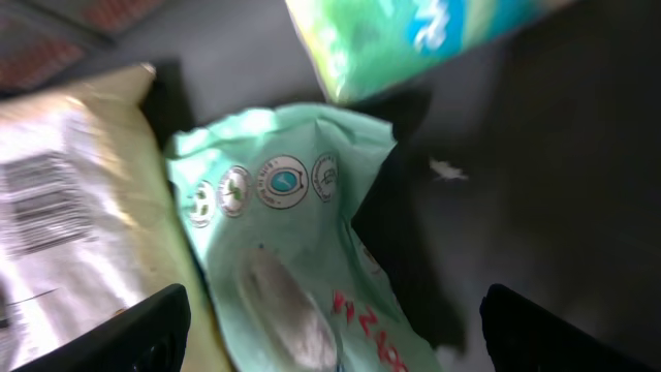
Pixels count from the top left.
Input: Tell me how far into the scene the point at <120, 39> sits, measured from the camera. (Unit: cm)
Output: Close to 10.6 centimeters.
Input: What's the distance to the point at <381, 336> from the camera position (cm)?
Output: The depth is 10.0 centimeters.
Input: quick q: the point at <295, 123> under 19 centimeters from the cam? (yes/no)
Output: yes
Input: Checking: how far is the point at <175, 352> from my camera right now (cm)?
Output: 8.8 centimeters from the camera.
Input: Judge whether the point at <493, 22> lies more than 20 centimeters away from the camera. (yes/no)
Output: no
